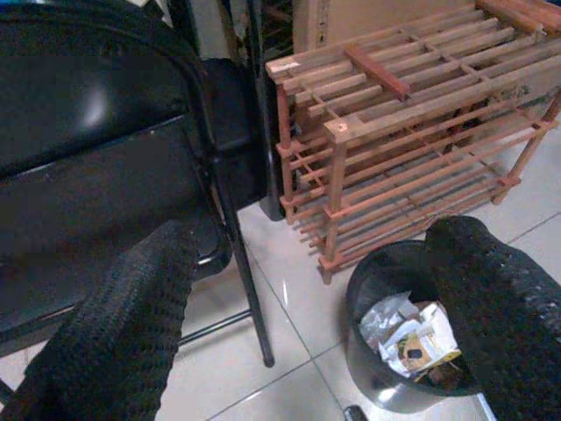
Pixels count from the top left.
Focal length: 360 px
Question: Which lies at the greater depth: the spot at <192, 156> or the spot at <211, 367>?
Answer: The spot at <211, 367>

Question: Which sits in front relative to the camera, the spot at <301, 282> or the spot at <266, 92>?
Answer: The spot at <266, 92>

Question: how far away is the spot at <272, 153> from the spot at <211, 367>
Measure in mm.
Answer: 472 mm

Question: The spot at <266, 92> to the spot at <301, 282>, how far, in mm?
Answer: 433 mm

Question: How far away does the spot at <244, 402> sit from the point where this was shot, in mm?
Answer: 695 mm

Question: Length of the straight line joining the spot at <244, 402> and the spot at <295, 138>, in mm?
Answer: 546 mm

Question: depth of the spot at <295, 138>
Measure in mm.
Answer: 774 mm

